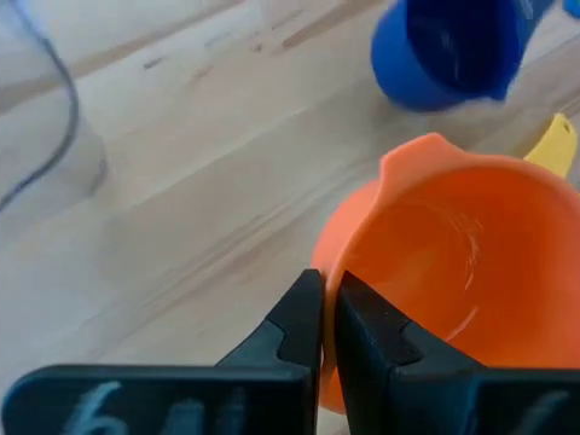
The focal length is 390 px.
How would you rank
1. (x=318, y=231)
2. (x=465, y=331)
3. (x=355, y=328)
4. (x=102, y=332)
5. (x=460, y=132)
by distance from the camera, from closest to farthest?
(x=355, y=328)
(x=465, y=331)
(x=102, y=332)
(x=318, y=231)
(x=460, y=132)

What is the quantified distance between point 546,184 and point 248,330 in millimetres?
204

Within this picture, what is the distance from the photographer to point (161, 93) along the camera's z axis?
261 millimetres

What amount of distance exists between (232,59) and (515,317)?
234mm

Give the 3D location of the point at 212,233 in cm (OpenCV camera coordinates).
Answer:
(-5.2, 1.1, 26.3)

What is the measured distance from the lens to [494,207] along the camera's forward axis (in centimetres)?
12.5

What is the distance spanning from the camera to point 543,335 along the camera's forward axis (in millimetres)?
124

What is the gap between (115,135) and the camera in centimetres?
25.3

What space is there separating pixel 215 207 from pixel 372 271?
0.505 feet

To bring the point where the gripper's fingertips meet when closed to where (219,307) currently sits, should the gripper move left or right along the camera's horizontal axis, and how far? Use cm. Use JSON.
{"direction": "left", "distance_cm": 5.8}

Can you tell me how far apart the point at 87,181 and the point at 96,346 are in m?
0.103

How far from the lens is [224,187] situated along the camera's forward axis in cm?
26.7

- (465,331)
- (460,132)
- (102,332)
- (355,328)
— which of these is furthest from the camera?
(460,132)

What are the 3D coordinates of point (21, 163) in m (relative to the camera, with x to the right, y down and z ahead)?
(-0.164, -0.033, 0.239)

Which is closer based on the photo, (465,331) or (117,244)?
(465,331)

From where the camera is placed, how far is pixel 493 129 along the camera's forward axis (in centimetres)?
32.0

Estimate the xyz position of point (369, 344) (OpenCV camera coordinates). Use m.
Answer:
(0.014, 0.022, 0.068)

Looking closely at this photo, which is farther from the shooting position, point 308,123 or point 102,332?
point 308,123

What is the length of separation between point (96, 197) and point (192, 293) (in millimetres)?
86

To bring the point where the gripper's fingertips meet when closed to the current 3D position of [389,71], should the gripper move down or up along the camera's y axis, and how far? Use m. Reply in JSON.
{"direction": "up", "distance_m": 0.113}

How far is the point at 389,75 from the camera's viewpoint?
0.826ft

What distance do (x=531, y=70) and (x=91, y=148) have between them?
13.95 inches

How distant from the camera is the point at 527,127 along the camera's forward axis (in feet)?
1.077

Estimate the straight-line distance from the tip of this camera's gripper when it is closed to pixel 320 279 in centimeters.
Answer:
1.3

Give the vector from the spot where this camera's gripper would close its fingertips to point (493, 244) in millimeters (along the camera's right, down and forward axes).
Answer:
(59, -11, 25)

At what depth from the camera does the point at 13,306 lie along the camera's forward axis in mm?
233

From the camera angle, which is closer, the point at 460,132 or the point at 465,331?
the point at 465,331
